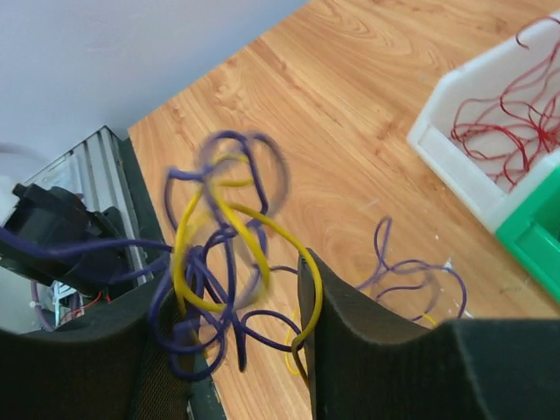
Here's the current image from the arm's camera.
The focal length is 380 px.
**Using depth, how far is point (20, 307) from point (143, 144) (centimetres)?**
28.3

**How do point (162, 65) and point (20, 307) compare, which is closer to the camera?**
point (20, 307)

**Could you estimate how far point (466, 304) is from the camera (centimetres)?**
29.7

